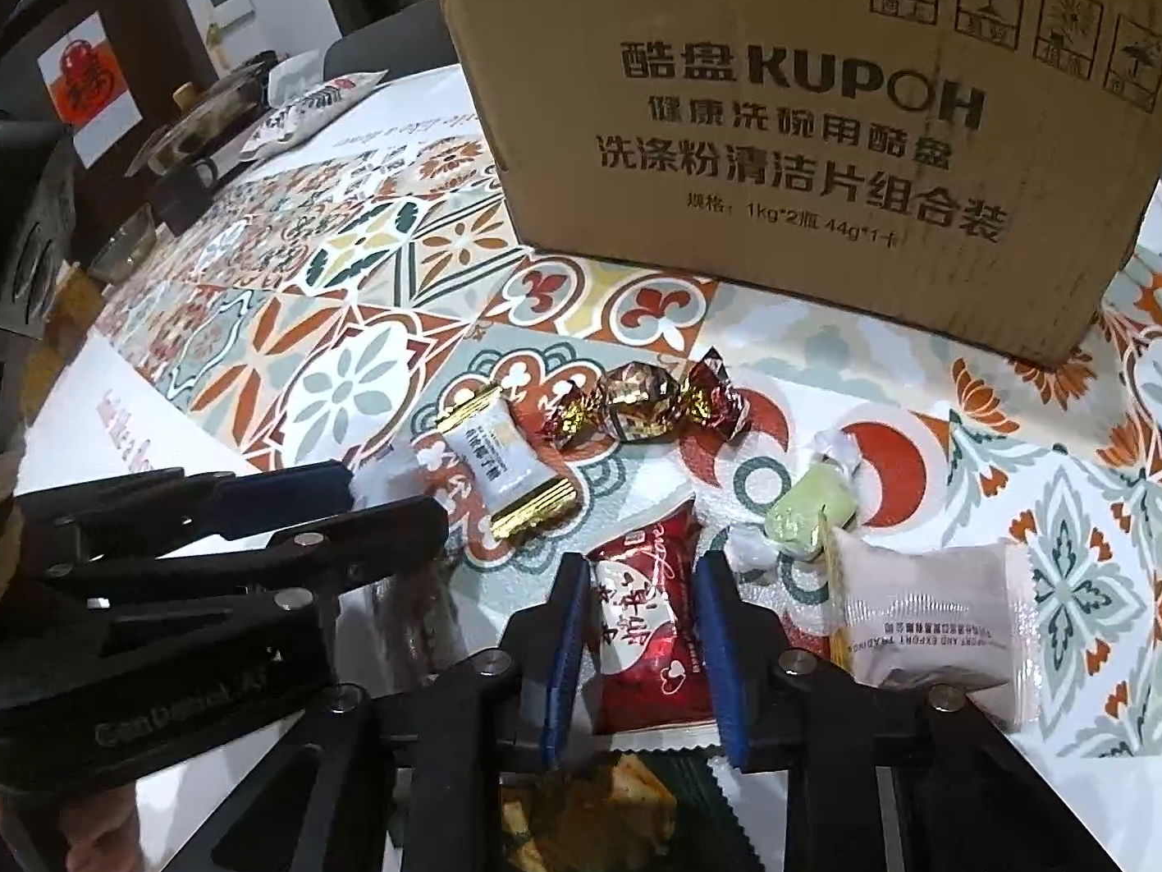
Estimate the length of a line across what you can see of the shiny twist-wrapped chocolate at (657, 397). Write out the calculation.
Real size ≈ 5.6 cm
Edge pixels: (557, 403), (739, 393)
Size in the image = sqrt((739 - 557)^2 + (403 - 393)^2) = 182 px
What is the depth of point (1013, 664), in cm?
8.9
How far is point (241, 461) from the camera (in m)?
0.179
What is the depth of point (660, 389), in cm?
14.3
